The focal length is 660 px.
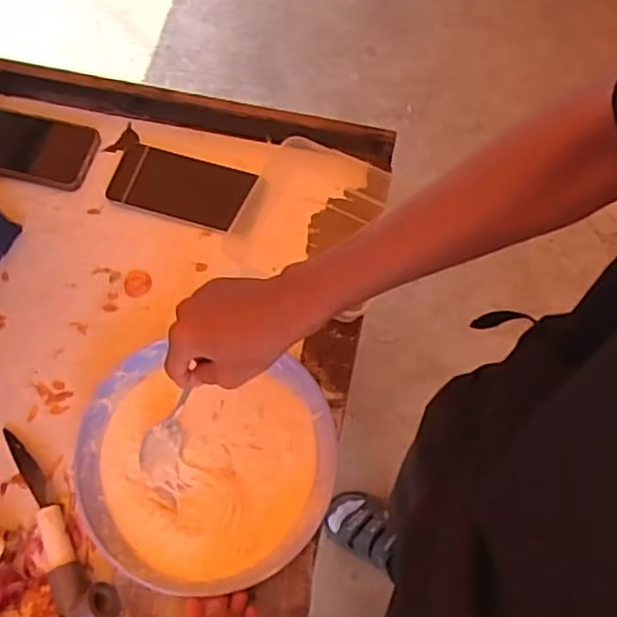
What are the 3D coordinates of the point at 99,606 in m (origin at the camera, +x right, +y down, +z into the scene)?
(-0.171, 0.245, 0.540)

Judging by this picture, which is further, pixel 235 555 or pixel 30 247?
pixel 30 247

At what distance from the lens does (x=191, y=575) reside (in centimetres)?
54.3

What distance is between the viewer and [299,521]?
0.568m

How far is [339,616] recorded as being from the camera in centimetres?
122.0

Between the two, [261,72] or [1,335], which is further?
[261,72]

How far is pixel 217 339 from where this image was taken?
46.6 cm

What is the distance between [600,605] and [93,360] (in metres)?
0.507

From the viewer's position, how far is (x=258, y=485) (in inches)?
22.95

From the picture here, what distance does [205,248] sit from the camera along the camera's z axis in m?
0.686

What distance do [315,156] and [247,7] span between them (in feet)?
3.912

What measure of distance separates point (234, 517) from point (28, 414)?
227 mm

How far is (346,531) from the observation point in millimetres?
1255

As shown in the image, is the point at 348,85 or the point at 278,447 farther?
the point at 348,85

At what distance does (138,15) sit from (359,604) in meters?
1.521

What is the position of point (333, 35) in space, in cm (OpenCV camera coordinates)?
(6.5, -73.0, 175.9)

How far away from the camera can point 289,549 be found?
1.813 feet

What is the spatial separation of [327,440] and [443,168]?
1141mm

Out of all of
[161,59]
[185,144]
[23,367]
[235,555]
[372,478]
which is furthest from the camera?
[161,59]

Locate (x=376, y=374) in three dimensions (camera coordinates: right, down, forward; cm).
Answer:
(14.6, 14.2, 141.6)

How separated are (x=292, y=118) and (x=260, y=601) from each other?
0.479 m

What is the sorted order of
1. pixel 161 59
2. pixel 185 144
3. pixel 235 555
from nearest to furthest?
1. pixel 235 555
2. pixel 185 144
3. pixel 161 59

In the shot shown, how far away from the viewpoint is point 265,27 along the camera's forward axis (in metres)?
1.725
